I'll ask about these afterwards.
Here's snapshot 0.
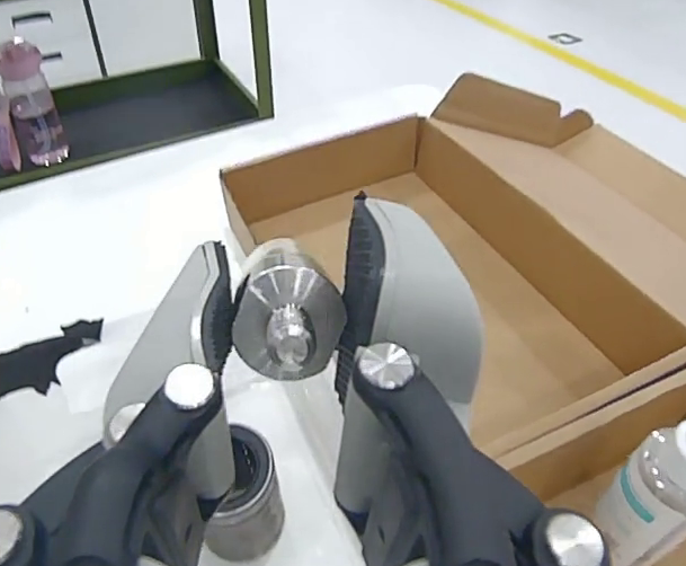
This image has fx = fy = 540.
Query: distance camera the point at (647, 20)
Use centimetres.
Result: 272.3 cm
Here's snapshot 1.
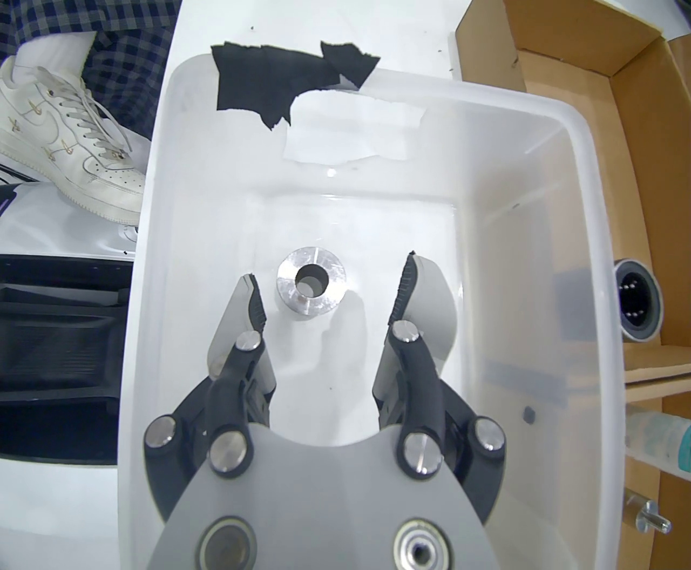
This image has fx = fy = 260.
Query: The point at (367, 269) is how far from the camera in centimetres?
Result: 19.7 cm
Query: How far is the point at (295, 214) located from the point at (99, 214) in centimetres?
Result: 27.4 cm
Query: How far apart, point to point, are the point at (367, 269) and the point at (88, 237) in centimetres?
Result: 44.5 cm
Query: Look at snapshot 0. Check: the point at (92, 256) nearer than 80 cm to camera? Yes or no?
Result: yes
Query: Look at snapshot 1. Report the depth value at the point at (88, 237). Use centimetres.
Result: 37.7 cm
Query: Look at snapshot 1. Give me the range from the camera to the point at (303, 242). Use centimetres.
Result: 19.4 cm
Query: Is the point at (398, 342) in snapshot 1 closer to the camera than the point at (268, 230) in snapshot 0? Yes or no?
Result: yes
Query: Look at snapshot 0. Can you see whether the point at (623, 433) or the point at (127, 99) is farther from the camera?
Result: the point at (127, 99)
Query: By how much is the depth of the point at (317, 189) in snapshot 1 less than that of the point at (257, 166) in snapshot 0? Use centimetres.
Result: 28.4 cm
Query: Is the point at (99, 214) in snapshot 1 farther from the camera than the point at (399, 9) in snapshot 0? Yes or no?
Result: no
